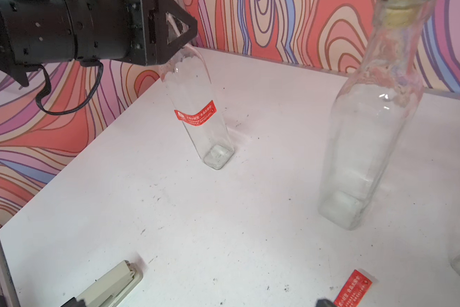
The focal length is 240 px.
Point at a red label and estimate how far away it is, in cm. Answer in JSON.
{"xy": [196, 120], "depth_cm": 38.6}
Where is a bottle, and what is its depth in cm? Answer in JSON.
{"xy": [377, 101], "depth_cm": 18.6}
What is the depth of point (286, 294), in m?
0.309
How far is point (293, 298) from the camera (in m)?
0.304
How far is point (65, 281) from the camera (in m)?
0.428
